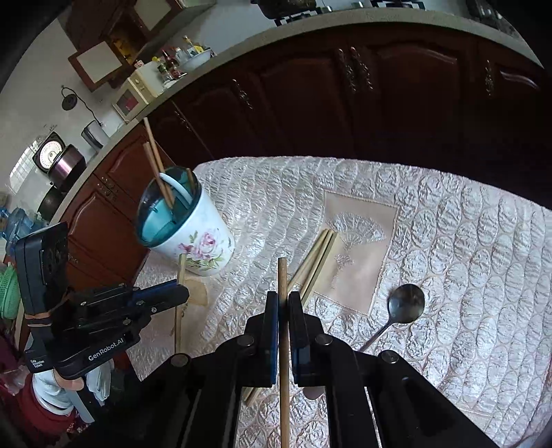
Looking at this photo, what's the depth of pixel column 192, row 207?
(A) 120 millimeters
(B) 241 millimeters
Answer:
(B)
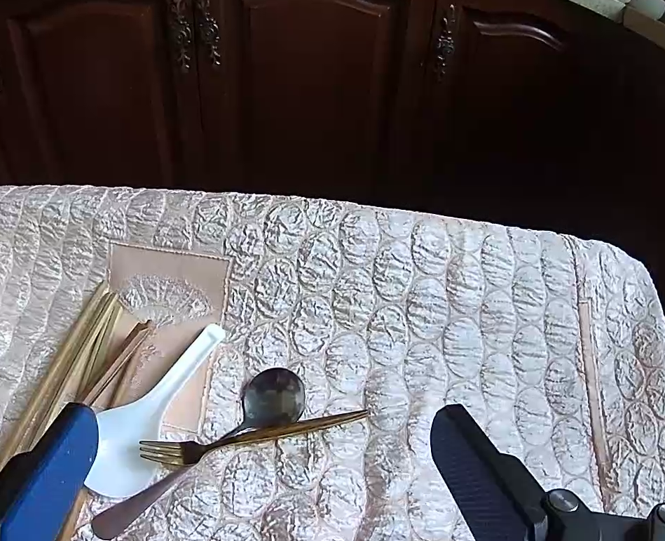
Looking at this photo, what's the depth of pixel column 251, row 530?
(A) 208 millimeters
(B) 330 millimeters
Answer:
(A)
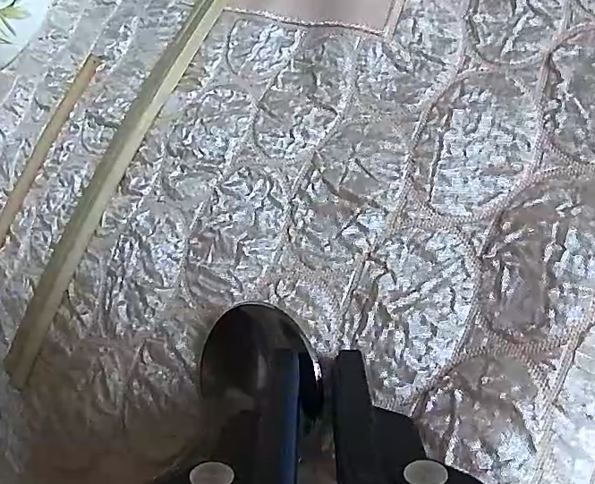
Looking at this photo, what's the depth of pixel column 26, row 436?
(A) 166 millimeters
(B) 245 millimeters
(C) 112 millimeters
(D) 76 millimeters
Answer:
(A)
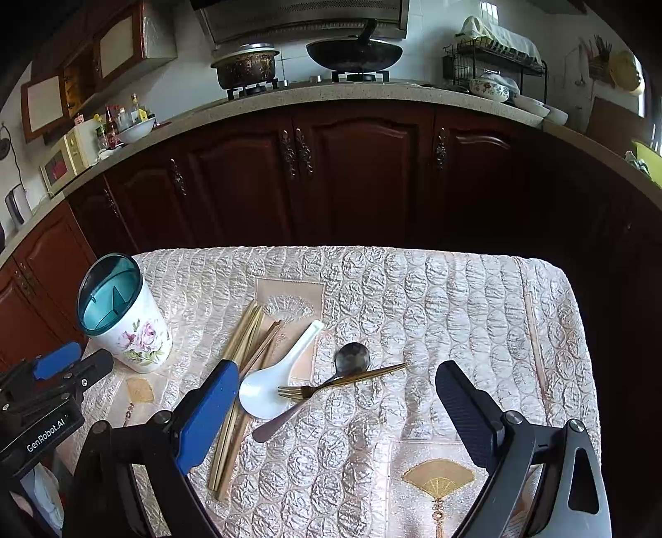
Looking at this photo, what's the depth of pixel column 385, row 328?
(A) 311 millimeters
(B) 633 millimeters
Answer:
(A)
